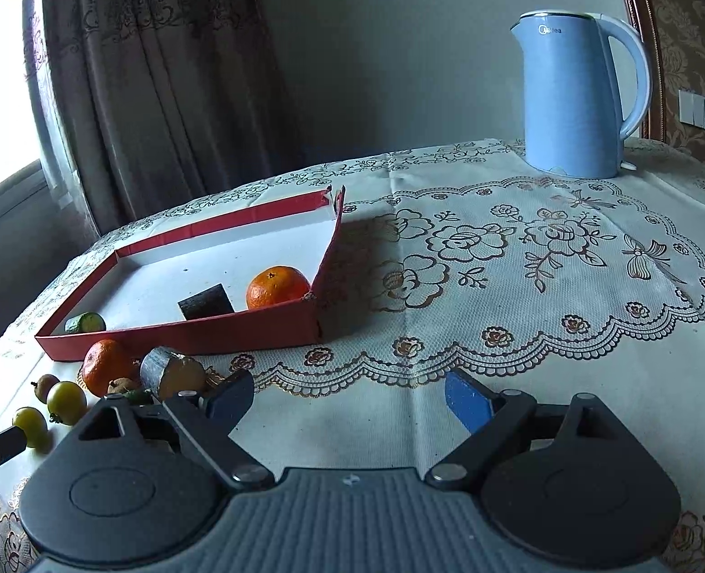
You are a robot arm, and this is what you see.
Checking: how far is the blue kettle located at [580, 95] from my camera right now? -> 11.8 inches
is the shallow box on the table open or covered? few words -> open, no lid on
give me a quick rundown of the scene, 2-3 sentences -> A table with a floral-patterned cloth holds a shallow red-rimmed box with an orange fruit, a dark chunk and a green piece inside. More small produce sits in front of the box on the left, and a kettle stands at the back right. The gripper's two dark jaws are at the bottom, with a curtain and a bright window at the back left.
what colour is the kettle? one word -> Blue
